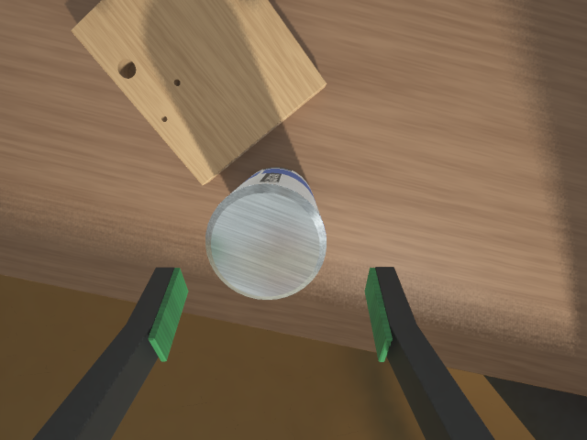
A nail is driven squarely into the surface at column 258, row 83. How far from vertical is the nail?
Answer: About 0 deg
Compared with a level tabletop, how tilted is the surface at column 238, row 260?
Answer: About 0 deg
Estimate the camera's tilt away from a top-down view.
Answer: About 14 deg
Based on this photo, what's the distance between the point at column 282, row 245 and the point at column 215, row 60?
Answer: About 6 inches
